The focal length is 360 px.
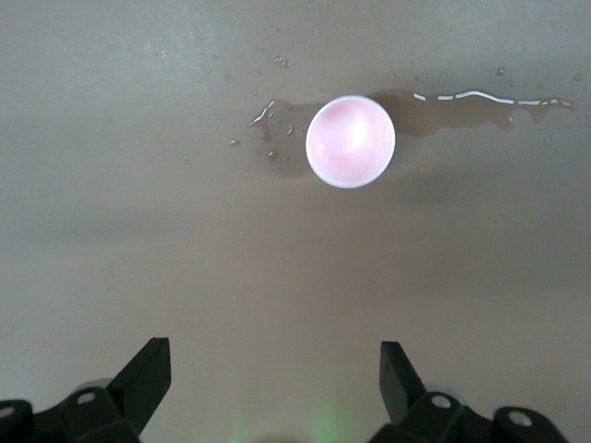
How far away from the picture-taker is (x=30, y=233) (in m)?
0.434

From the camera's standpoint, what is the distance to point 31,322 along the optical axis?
489 mm

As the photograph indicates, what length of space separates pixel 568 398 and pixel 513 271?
0.263 meters

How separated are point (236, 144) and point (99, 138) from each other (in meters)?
0.150

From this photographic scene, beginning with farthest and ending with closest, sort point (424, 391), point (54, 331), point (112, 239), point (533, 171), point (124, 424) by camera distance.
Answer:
point (54, 331) > point (112, 239) > point (533, 171) > point (424, 391) > point (124, 424)

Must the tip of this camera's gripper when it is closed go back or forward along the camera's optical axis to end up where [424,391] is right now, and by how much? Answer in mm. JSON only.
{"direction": "back", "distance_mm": 49}

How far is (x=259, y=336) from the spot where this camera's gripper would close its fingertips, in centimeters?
34.8

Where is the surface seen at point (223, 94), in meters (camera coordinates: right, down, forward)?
(-0.078, -0.135, 0.369)

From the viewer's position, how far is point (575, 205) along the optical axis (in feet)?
1.374

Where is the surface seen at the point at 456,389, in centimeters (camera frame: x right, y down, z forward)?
(24.0, 24.8, 53.8)

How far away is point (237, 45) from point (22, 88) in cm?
22.7

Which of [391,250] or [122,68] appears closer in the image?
[122,68]

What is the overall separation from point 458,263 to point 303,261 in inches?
7.72

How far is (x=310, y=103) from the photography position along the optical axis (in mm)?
373

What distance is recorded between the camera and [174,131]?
38.4cm

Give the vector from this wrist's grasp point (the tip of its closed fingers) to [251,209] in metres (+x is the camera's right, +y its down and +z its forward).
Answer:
(-0.045, -0.081, 0.256)

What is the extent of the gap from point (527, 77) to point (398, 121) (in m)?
0.135

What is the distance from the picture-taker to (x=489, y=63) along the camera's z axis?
14.04 inches

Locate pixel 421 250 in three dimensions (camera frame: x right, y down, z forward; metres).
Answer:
(0.153, 0.031, 0.443)

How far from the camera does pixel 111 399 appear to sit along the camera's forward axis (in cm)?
10.5

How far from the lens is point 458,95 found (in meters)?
0.370

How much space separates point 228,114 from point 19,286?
362 mm

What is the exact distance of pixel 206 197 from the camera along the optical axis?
414 mm

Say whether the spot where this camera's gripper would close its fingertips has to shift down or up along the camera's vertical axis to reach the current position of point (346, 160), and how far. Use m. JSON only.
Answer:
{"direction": "up", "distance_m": 0.125}

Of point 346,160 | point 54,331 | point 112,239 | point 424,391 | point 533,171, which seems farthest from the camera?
point 54,331

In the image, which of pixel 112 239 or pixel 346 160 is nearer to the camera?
pixel 346 160

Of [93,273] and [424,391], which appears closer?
[424,391]
